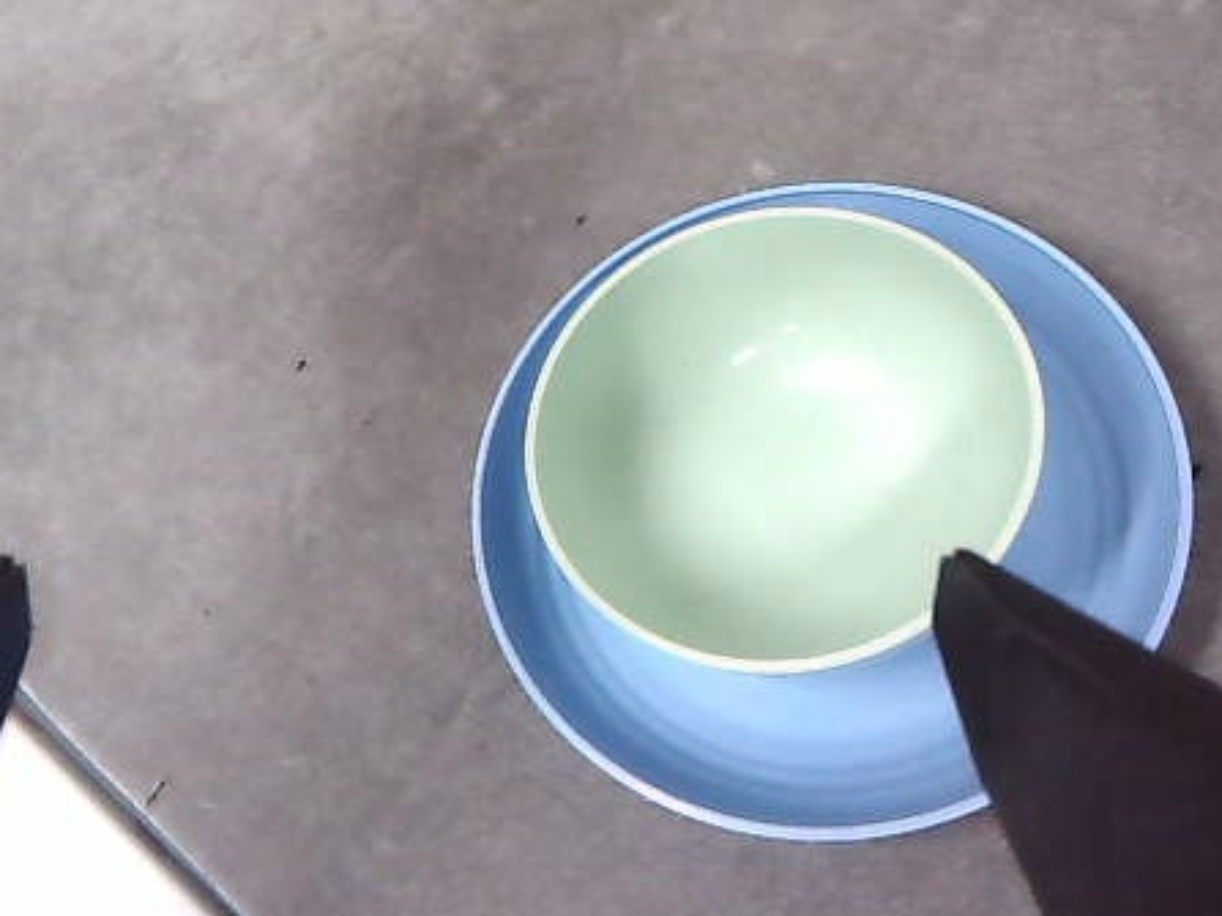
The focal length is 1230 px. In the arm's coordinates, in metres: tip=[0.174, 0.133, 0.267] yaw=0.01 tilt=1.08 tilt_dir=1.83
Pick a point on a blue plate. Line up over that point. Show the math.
Blue plate: at (851, 750)
Going straight down, the gripper lands: below the image
Error right in the image: about 0.003 m
Error up in the image: about 0.054 m
Image right, in the arm's axes = (cos(yaw), sin(yaw)) = (cos(0.01), sin(0.01)) = (1.000, 0.010)
Image up, in the arm's axes = (-sin(yaw), cos(yaw)) = (-0.010, 1.000)
Move = error right * image right + error up * image up = 0.003 * (1.000, 0.010) + 0.054 * (-0.010, 1.000) = (0.002, 0.054) m
New position = tip + move = (0.174, 0.133) + (0.002, 0.054) = (0.176, 0.187) m
Length of the move = sqrt(0.002^2 + 0.054^2) = 0.054 m
Lined up before the move (within 0.02 m)? 0.054 >= 0.02, so no
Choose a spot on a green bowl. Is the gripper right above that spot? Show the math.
Green bowl: at (791, 408)
Going straight down, the gripper lands: below the image
Error right in the image: about 0.003 m
Error up in the image: about 0.159 m
Image right, in the arm's axes = (cos(yaw), sin(yaw)) = (cos(0.01), sin(0.01)) = (1.000, 0.010)
Image up, in the arm's axes = (-sin(yaw), cos(yaw)) = (-0.010, 1.000)
Move = error right * image right + error up * image up = 0.003 * (1.000, 0.010) + 0.159 * (-0.010, 1.000) = (0.001, 0.159) m
New position = tip + move = (0.174, 0.133) + (0.001, 0.159) = (0.175, 0.292) m
Length of the move = sqrt(0.001^2 + 0.159^2) = 0.159 m
Lined up (within 0.02 m)? 0.159 >= 0.02, so no
